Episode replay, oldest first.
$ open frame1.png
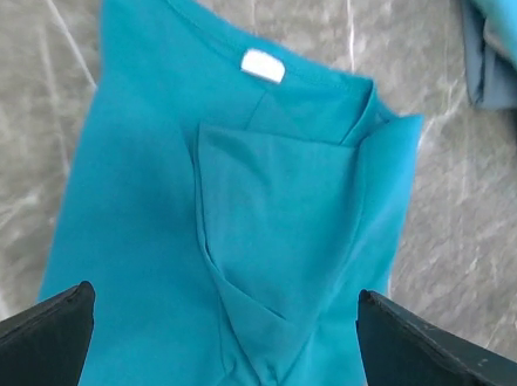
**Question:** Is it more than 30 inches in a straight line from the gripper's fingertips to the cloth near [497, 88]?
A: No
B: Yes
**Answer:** A

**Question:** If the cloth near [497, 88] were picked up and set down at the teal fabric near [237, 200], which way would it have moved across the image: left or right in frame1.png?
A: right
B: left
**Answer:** B

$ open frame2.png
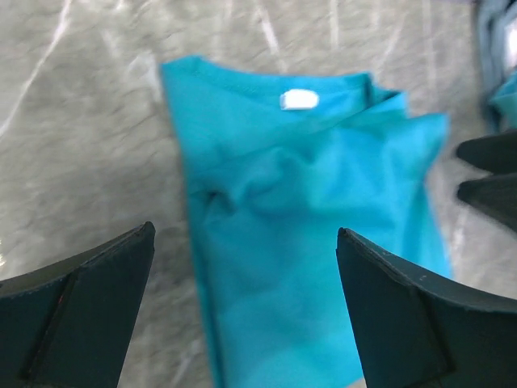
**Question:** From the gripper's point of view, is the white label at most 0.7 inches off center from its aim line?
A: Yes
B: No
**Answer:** B

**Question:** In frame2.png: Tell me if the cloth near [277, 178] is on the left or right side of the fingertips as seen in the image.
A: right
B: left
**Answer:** A

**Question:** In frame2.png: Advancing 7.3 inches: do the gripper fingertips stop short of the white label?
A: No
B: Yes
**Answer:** A

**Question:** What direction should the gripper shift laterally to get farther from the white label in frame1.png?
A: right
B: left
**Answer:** B

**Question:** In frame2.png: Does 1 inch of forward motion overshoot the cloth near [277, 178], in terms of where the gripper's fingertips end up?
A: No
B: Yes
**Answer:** A

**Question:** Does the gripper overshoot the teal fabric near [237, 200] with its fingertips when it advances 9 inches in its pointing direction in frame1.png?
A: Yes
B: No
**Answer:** A

